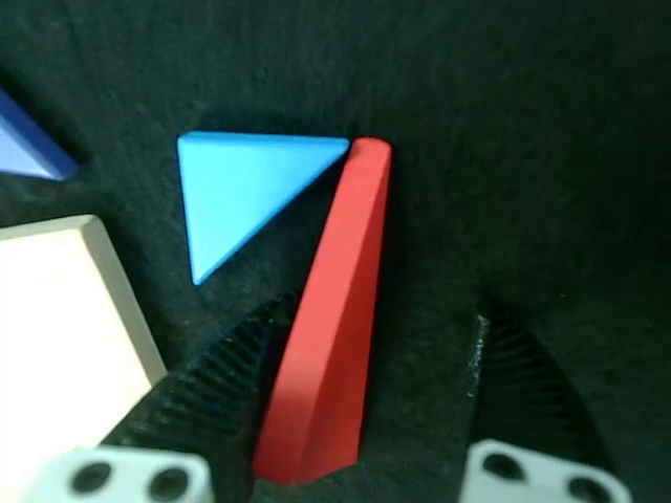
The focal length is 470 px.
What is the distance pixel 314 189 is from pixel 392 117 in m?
0.023

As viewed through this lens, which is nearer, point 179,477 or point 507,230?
point 179,477

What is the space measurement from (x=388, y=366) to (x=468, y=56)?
0.079 meters

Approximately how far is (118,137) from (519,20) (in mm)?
82

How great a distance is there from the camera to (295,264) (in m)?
0.115

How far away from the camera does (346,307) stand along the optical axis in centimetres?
9.7

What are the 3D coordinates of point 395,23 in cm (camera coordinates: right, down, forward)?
(1.2, -4.1, 8.8)

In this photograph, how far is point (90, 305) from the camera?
122mm

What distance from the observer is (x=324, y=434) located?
0.103m

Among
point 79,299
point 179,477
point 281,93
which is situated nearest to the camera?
point 179,477

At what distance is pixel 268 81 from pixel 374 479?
0.405 ft

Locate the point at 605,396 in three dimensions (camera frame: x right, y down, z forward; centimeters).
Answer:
(7.5, 4.1, 12.9)

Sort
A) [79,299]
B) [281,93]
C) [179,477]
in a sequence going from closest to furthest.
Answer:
[179,477] → [281,93] → [79,299]

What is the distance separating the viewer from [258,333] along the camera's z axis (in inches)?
4.24

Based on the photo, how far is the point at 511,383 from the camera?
0.093 metres

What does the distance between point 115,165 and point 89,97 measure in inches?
0.57

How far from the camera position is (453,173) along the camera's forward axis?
10.1cm

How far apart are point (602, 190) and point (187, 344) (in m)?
0.107

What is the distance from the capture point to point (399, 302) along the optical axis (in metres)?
0.118

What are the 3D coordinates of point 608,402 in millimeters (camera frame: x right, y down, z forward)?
(76, 43, 130)

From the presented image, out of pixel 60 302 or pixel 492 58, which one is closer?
pixel 492 58

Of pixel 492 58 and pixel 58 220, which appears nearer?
pixel 492 58

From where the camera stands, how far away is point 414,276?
114 mm
